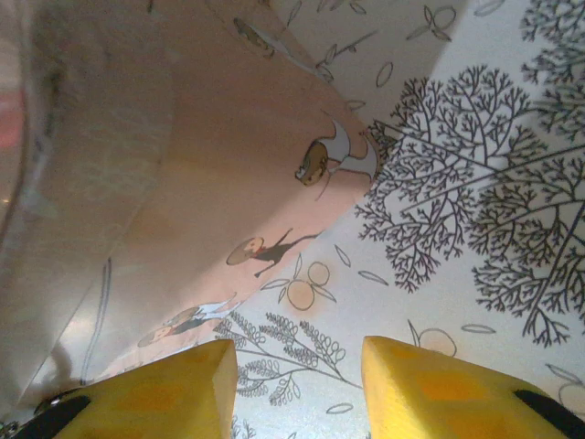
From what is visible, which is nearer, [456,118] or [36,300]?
[36,300]

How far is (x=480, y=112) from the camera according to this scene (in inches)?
3.51

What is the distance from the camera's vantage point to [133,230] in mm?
64

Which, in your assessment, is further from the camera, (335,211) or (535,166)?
(335,211)

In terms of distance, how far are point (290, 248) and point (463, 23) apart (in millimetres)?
79

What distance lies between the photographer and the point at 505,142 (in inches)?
3.38

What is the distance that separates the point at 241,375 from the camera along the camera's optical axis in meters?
0.144

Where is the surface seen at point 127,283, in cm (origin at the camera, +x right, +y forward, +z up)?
(-3.6, 7.7, -1.4)

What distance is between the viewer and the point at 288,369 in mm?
129

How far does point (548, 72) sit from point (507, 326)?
0.060 m

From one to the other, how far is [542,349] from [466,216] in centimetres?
3.5

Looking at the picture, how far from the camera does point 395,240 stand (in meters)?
0.104

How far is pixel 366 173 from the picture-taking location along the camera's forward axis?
0.102 meters

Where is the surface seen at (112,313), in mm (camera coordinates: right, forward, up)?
(-43, 84, -22)

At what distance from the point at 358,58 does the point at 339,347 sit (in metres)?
0.091

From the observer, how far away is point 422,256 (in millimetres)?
99

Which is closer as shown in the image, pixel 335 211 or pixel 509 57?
pixel 509 57
